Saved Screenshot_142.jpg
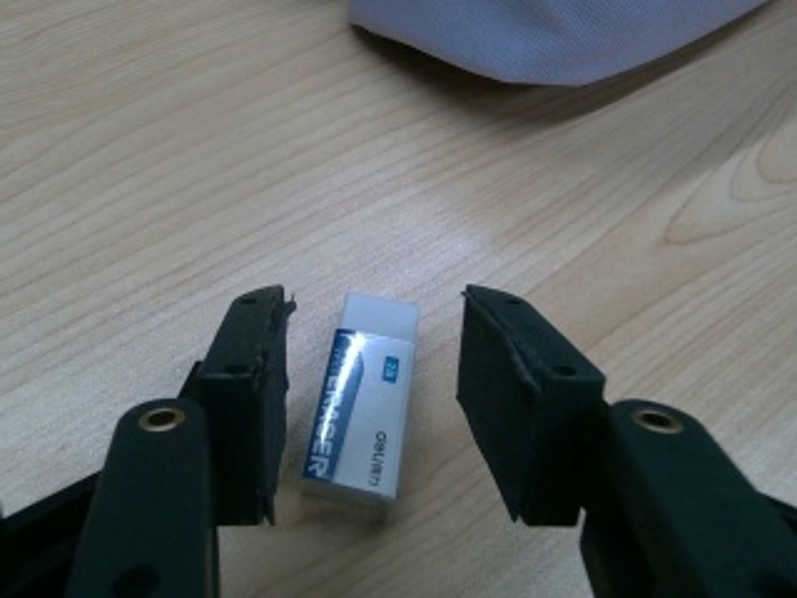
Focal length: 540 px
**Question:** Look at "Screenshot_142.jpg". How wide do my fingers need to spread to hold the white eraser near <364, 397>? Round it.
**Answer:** Roughly 2 cm.

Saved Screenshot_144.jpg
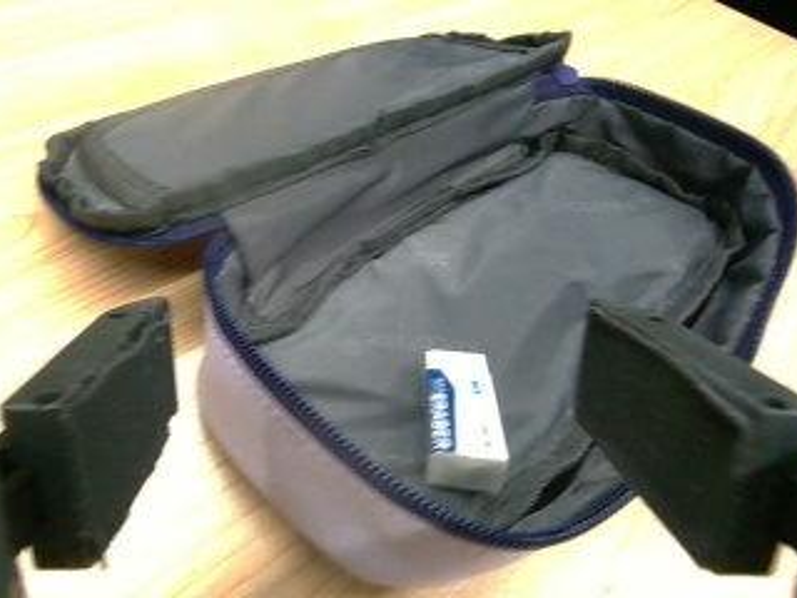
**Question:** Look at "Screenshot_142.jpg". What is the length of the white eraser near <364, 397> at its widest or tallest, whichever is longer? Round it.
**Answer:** around 4 cm

